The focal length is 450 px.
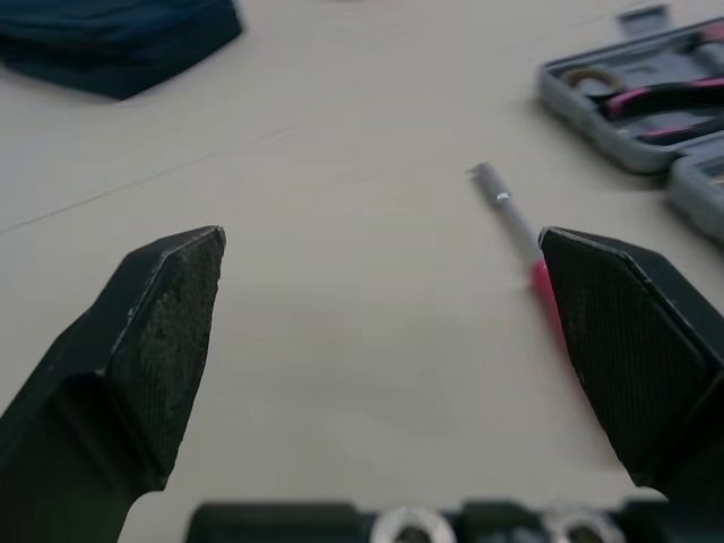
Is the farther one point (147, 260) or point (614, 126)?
point (614, 126)

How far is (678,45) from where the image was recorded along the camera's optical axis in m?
0.33

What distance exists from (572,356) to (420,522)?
0.05m

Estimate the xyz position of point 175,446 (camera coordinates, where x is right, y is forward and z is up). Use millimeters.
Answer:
(-30, 71, -28)

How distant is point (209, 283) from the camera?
90mm

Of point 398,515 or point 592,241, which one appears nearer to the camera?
point 398,515

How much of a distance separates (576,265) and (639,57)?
338 millimetres

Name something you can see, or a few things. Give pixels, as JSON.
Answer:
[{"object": "screwdriver", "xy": [524, 232]}]

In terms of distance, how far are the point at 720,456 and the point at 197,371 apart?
0.08 m

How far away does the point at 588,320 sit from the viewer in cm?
7.9

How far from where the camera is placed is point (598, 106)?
0.944 ft

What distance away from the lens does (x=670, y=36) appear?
1.089 ft

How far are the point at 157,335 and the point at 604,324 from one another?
0.234ft

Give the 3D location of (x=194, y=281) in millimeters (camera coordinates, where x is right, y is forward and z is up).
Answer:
(-30, 80, -2)

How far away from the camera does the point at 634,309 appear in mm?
67

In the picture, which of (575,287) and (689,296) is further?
(575,287)

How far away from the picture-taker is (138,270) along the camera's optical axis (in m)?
0.07

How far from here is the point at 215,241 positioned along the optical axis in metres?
0.09
